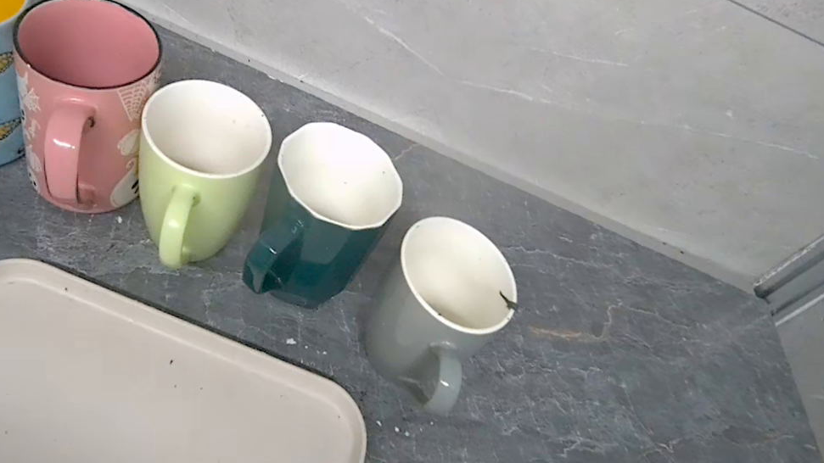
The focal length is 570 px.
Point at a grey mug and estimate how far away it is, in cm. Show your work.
Position in the image: (432, 337)
Edge pixels: (389, 379), (484, 236)
Span in the image = √((484 - 389)² + (379 - 236)²) = 172 px
Physical span ≈ 11.3 cm
Depth = focal length · physical span / span in the image = 570 · 11.3 / 172 = 37.4 cm
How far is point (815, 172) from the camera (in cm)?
55.7
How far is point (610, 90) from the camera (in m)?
0.55
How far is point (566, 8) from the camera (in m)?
0.51
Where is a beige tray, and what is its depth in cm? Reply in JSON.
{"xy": [53, 398], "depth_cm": 33.7}
